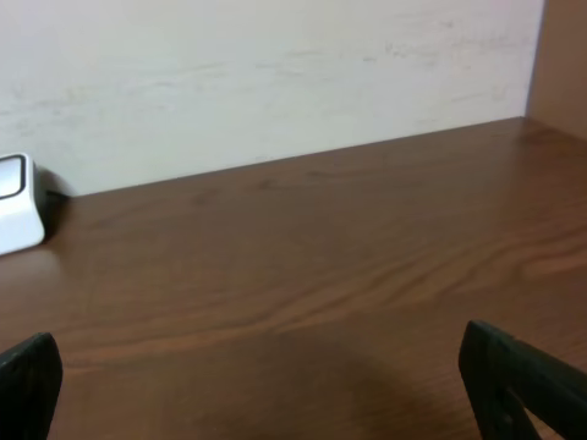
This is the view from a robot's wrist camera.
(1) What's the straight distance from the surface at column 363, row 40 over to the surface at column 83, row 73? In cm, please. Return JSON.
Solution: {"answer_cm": 37.1}
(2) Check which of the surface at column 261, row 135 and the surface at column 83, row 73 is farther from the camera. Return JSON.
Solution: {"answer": "surface at column 261, row 135"}
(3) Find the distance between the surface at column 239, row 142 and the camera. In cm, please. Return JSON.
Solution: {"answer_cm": 57.2}
